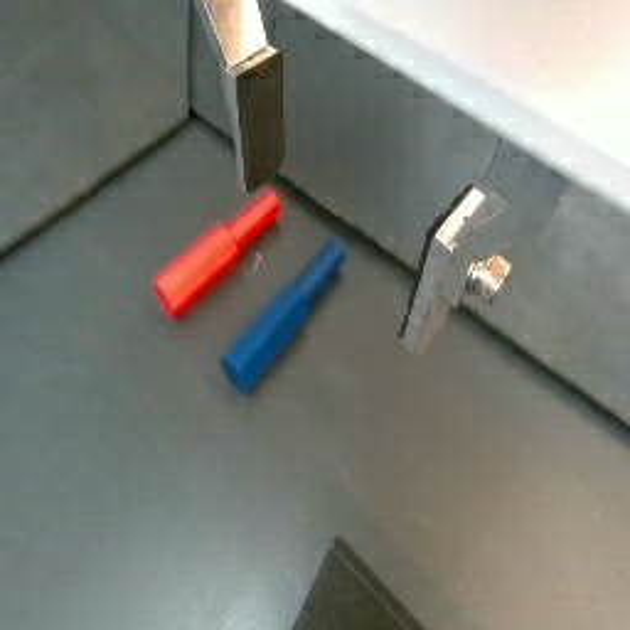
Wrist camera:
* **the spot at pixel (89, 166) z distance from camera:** 30.2 cm
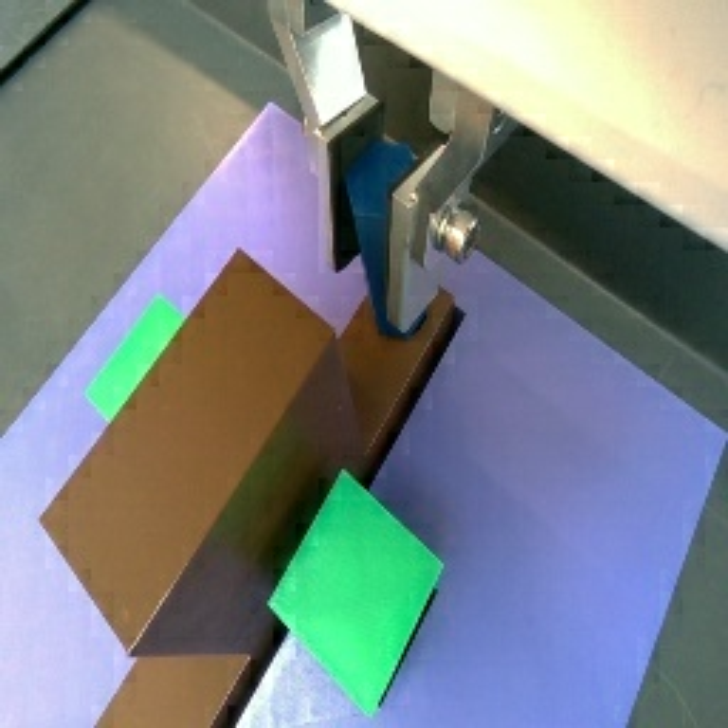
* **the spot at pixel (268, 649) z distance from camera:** 14.5 cm
